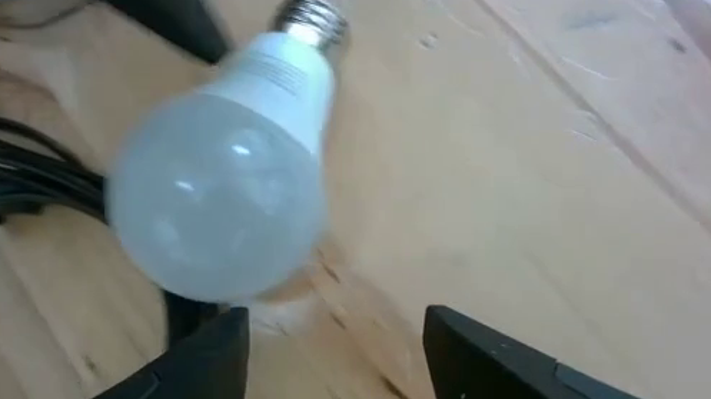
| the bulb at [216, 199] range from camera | 10.9 centimetres |
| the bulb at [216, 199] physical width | 4.6 centimetres |
